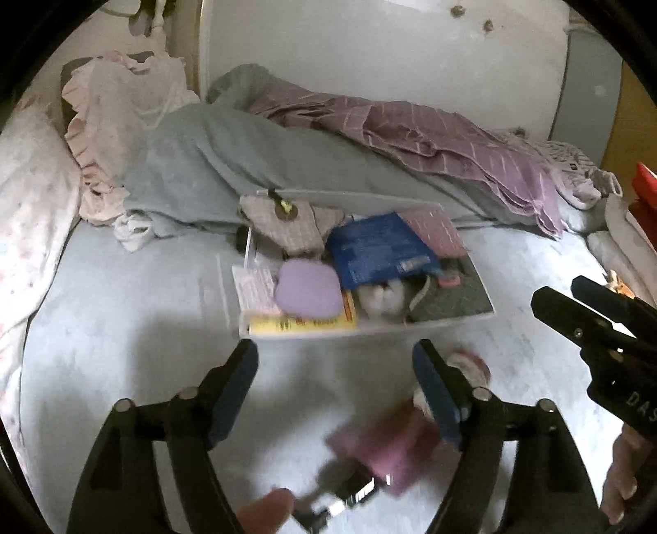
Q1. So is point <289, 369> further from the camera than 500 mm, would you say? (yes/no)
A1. No.

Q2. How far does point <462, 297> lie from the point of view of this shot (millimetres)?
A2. Estimated at 238 mm.

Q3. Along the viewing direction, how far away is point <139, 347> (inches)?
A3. It's about 7.9 in away.

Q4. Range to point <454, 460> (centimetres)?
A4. Maybe 16.0 cm.

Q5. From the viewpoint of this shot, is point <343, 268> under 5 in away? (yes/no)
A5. No.

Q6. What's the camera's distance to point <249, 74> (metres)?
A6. The depth is 0.507 m.

